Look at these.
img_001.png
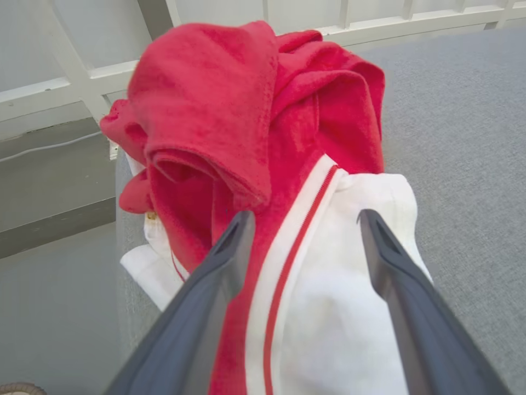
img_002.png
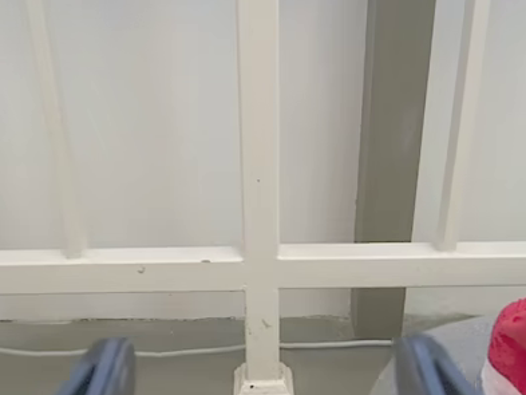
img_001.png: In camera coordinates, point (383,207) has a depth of 13.0 cm.
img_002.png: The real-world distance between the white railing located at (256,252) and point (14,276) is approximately 27.0 cm.
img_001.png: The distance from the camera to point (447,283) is 14.5 cm.
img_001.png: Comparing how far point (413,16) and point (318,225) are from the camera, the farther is point (413,16).
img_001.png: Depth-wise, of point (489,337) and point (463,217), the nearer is point (489,337).
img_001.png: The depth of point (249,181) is 11.5 cm.
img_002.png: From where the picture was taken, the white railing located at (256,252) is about 71.5 cm away.
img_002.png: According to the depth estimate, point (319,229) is 101.2 cm from the camera.
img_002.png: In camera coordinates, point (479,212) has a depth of 95.0 cm.
